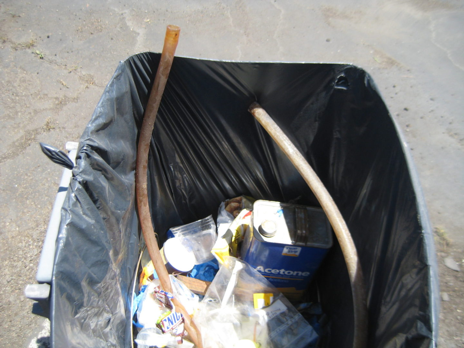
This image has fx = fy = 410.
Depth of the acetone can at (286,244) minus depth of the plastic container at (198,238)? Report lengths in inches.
-8.5
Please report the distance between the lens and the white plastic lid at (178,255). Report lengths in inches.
38.2
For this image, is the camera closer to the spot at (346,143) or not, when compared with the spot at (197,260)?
yes
